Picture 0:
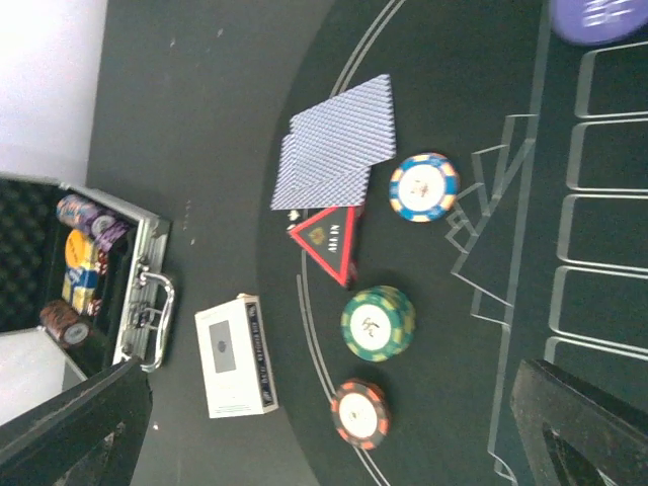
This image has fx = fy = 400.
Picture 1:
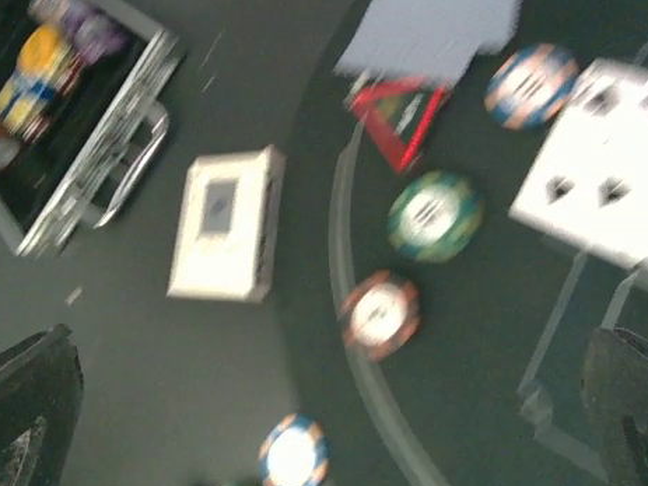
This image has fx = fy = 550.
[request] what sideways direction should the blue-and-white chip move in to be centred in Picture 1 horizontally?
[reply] left
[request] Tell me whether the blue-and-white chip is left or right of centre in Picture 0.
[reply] right
